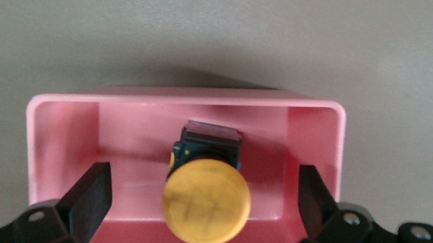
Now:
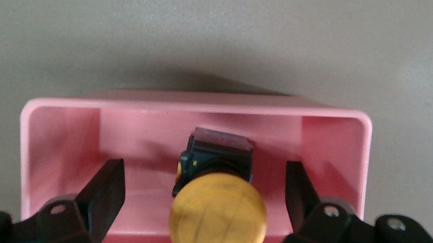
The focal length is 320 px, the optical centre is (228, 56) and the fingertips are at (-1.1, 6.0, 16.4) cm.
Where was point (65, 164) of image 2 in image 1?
[67, 155]
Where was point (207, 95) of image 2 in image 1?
[197, 90]
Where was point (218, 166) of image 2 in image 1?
[207, 154]
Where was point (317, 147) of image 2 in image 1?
[299, 134]
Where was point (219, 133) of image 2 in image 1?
[210, 125]
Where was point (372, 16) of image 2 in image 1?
[353, 13]
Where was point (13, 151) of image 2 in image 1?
[20, 144]
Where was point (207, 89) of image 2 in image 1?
[199, 84]
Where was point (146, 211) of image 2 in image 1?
[142, 200]
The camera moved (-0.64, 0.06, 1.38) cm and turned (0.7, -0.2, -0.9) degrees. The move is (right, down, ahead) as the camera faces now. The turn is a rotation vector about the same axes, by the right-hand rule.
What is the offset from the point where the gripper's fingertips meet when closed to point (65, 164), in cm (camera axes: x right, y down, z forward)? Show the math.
Same point in image 1: (67, 155)
Lens distortion: small
Corrected for the turn = (67, 155) rotated by (-0.7, 0.2, 0.9) degrees = (66, 157)
Shift in y = 157 - 164 = -7 px, too small to triangulate
Depth by eye ~ 15.4 cm
Right of the camera = (x - centre x) * depth / focal length = (65 - 228) * 15.4 / 320 = -7.8 cm
Down from the camera = (y - centre y) * depth / focal length = (164 - 56) * 15.4 / 320 = 5.2 cm
From the fingertips = (right, down, depth) - fingertips = (-7.8, 5.2, 15.4) - (-1.1, 6.0, 16.4) = (-6.7, -0.8, -1.0) cm
If I closed now, would that point be between the fingertips? no
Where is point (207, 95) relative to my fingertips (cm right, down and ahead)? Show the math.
Same point in image 1: (197, 90)
Lens distortion: small
Corrected for the turn = (197, 90) rotated by (-0.7, 0.2, 0.9) degrees = (198, 93)
Shift in x = 198 - 207 = -9 px, too small to triangulate
Depth by eye ~ 17.5 cm
Right of the camera = (x - centre x) * depth / focal length = (207 - 228) * 17.5 / 320 = -1.1 cm
Down from the camera = (y - centre y) * depth / focal length = (95 - 56) * 17.5 / 320 = 2.1 cm
From the fingertips = (right, down, depth) - fingertips = (-1.1, 2.1, 17.5) - (-1.1, 6.0, 16.4) = (0.0, -3.9, 1.1) cm
If I closed now, would that point be between the fingertips? no
